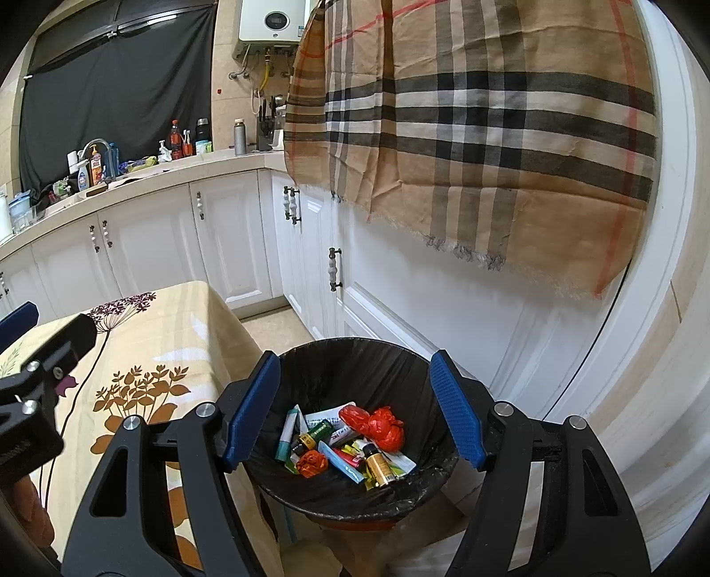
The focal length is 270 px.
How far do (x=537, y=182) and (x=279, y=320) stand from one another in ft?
4.185

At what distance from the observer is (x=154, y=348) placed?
0.266 m

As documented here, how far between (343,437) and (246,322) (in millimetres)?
1080

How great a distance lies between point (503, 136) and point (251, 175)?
41.15 inches

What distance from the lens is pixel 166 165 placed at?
3.855 ft

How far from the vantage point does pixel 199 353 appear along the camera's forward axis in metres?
0.266

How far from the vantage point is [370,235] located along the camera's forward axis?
1.759 feet

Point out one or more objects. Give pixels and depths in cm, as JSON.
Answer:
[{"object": "small brown bottle", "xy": [377, 464], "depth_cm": 31.5}, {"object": "plaid cloth", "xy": [488, 133], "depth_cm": 21.2}, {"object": "black-lined trash bin", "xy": [400, 360], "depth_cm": 38.9}]

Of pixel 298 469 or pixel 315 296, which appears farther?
pixel 315 296

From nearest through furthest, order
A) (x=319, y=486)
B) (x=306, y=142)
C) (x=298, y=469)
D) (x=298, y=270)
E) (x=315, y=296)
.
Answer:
(x=319, y=486), (x=298, y=469), (x=306, y=142), (x=315, y=296), (x=298, y=270)

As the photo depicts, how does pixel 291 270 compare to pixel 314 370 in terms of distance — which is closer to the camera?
pixel 314 370

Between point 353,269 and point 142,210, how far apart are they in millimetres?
904

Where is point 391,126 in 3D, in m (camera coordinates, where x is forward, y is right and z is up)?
(0.318, 0.047, 0.213)

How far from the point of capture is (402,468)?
0.327m

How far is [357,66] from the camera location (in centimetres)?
32.7

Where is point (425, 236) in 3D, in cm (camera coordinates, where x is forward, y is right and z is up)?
(32.9, 8.6, 6.2)

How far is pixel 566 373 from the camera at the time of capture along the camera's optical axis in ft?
0.793

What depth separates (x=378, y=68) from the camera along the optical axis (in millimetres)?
281
